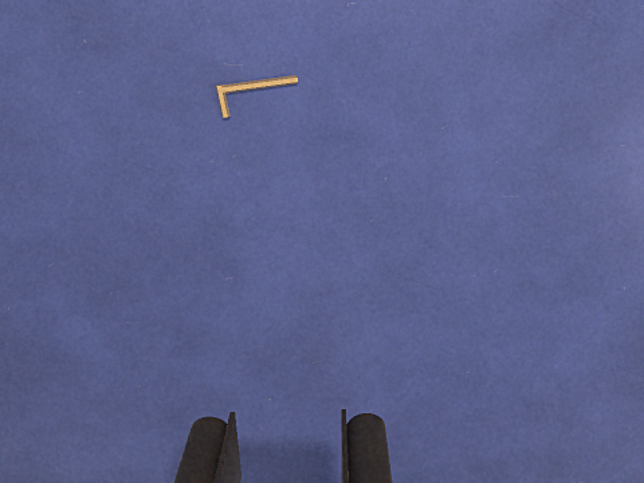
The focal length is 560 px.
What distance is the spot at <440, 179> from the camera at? 0.36 m
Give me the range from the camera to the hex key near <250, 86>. 0.34 m
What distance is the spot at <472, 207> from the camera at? 0.37 m
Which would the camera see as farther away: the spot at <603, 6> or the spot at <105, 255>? The spot at <105, 255>
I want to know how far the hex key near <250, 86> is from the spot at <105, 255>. 0.15 m
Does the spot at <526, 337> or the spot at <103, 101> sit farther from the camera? The spot at <526, 337>
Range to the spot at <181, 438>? 0.45 m
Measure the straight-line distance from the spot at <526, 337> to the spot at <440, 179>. 0.14 m
